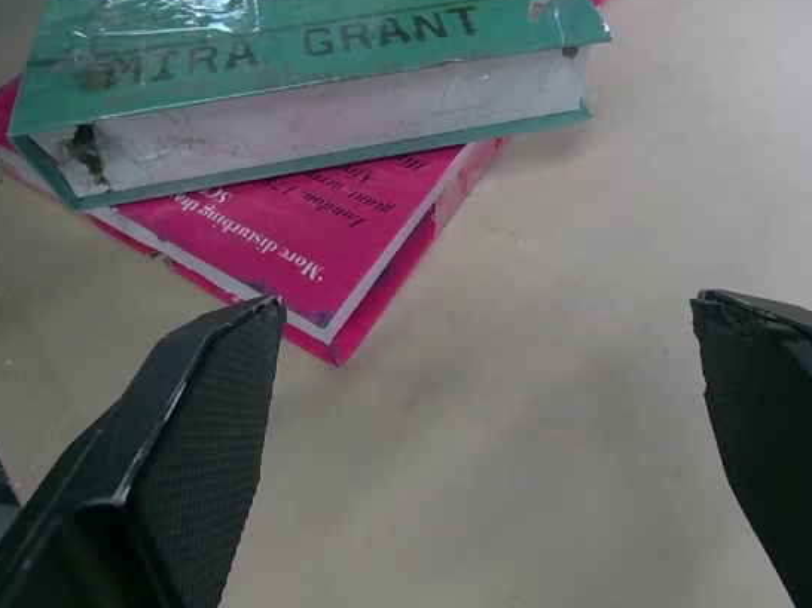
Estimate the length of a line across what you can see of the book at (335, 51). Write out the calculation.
Physical size ~ 15.7 cm
Opposite edges: (31, 51), (588, 51)
Size in the image = 588 - 31 = 557 px
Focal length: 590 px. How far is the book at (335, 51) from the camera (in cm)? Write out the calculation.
Depth = focal length * physical size / size in the image = 590 * 15.7 / 557 = 16.6 cm
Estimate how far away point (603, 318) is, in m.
0.16
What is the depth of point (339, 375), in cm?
14.9
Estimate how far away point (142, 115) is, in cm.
14.8
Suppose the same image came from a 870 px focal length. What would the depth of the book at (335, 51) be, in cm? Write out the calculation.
Depth = focal length * physical size / size in the image = 870 * 15.7 / 557 = 24.5 cm
